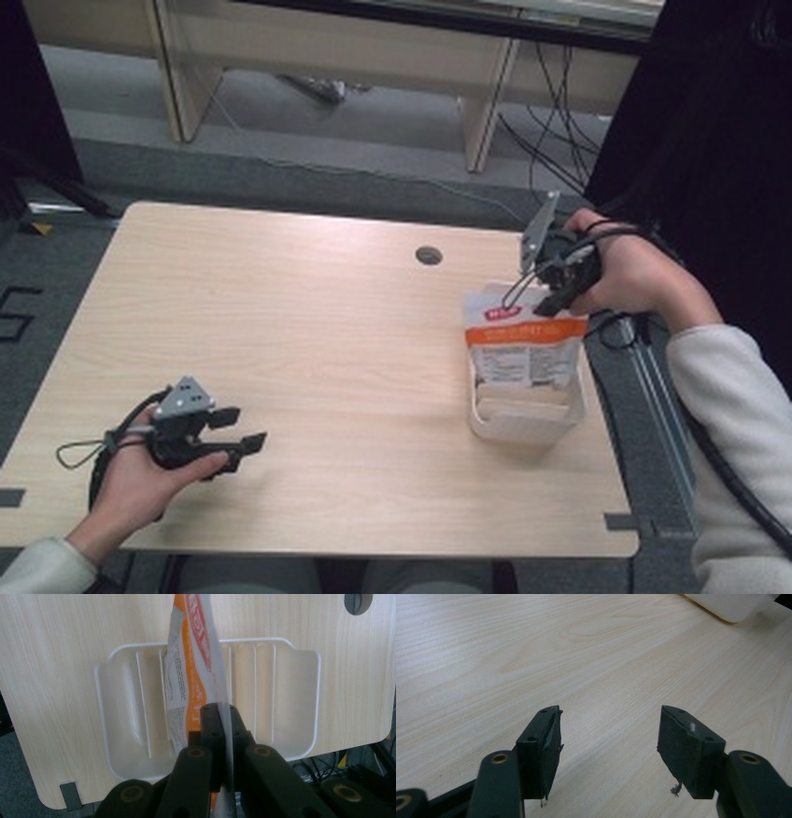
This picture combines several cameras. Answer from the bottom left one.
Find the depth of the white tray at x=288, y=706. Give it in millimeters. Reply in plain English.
The white tray at x=288, y=706 lies at roughly 277 mm from the camera.
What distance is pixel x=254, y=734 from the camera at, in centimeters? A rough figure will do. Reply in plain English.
Pixel x=254, y=734 sits 31 cm from the camera.
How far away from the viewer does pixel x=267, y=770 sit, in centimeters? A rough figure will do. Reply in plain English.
Pixel x=267, y=770 sits 6 cm from the camera.
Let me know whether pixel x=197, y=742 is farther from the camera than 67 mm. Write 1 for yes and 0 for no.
1
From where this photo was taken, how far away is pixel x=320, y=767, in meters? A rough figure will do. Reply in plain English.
From the viewpoint of this photo, pixel x=320, y=767 is 1.04 m away.
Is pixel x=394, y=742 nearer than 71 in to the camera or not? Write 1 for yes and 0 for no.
1
